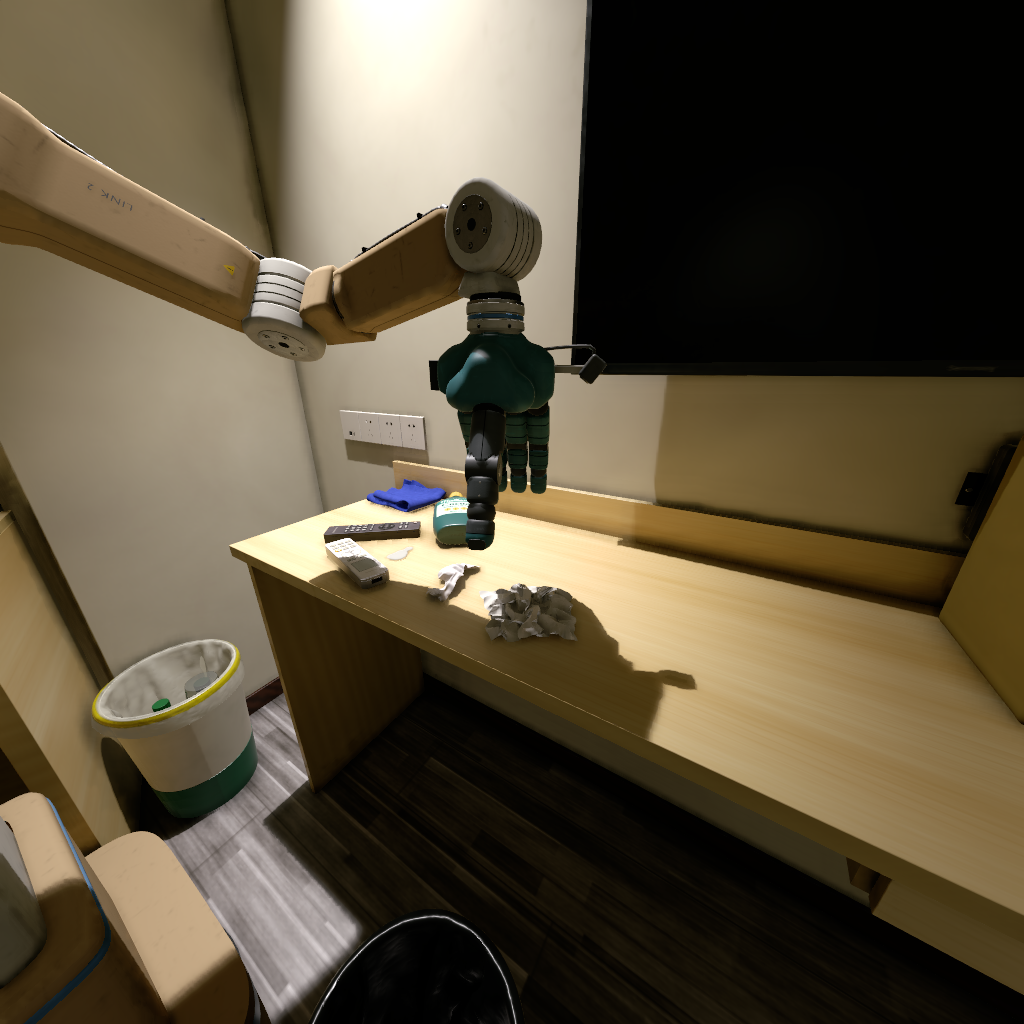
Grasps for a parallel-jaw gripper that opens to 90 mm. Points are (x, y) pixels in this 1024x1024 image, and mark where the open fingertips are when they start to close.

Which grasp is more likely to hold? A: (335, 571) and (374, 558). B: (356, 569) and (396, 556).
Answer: A

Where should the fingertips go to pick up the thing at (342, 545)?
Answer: [[324, 566], [375, 554]]

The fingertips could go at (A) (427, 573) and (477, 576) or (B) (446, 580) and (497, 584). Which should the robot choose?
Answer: A

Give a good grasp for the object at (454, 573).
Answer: [[428, 598], [465, 572]]

